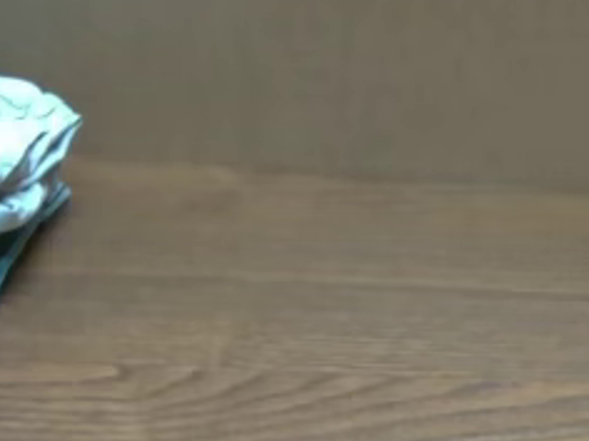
Say which is nearer to the lens: point (200,389) or point (53,160).

point (200,389)

How far into the scene is point (138,245), counting from the camera?

about 0.514 m

So how far away from us is point (370,424) in this picture?

about 0.366 m

how about point (540,31), is it farther than 1 m from the camera

no

Depth estimate for point (93,355), please.

about 0.413 m

How far is point (567,245) from me, looking through this camera?

about 0.532 m

How much distance lies between point (93,355) and point (138,245), point to point?

about 0.114 m

How far is point (567,245) to point (53,160)?

about 0.324 m

